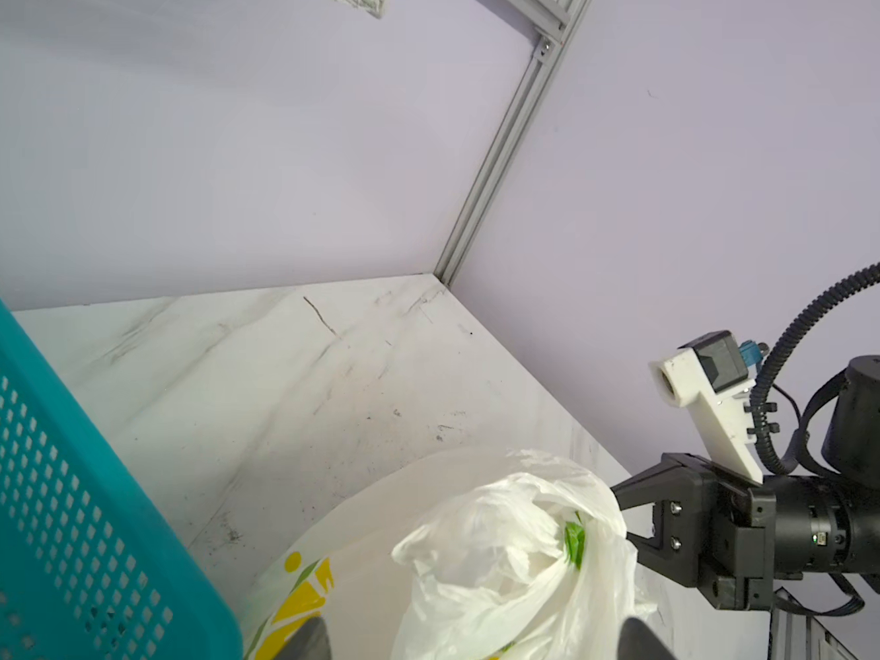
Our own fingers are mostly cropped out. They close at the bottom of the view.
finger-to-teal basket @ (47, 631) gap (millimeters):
301
